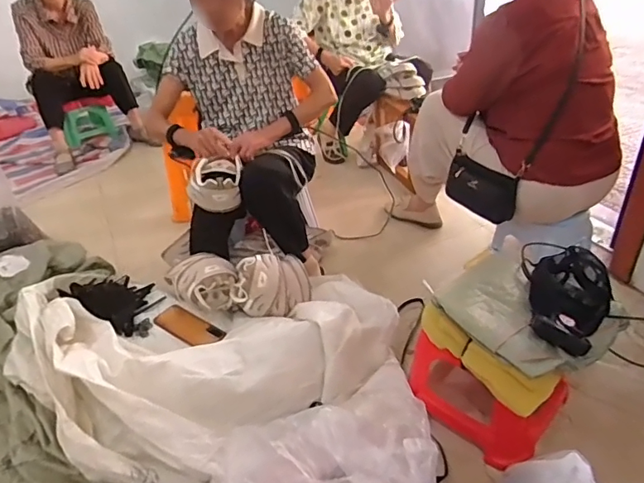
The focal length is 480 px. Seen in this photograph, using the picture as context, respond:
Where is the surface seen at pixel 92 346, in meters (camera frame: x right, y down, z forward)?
(-0.447, 0.206, 0.985)

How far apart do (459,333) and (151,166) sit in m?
2.003

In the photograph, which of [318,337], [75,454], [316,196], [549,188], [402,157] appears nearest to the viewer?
[75,454]

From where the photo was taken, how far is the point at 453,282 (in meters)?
0.973

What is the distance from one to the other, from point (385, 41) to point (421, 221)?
3.493ft

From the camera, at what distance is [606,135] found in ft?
4.255

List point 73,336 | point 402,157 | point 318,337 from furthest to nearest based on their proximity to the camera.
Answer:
point 402,157 > point 318,337 > point 73,336

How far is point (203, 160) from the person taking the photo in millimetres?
1248

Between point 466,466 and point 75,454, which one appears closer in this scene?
point 75,454

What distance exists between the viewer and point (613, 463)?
0.973 m

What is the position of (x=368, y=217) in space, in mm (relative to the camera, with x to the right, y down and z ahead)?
(200, -100, 2025)

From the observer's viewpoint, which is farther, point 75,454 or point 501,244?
point 501,244

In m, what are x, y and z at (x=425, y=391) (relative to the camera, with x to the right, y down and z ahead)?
(0.228, 0.330, 1.056)

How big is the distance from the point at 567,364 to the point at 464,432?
11.57 inches

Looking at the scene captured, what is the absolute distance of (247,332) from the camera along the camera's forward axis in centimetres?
109.9

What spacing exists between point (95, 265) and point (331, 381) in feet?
3.062

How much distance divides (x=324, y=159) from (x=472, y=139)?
0.999 metres

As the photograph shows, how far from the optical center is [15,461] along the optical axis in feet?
3.000

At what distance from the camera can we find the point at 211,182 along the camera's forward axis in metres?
1.215

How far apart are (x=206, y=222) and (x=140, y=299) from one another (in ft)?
0.849

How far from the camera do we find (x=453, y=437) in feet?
3.387

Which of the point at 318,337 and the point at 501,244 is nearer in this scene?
the point at 318,337

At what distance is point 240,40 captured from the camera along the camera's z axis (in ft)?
4.598
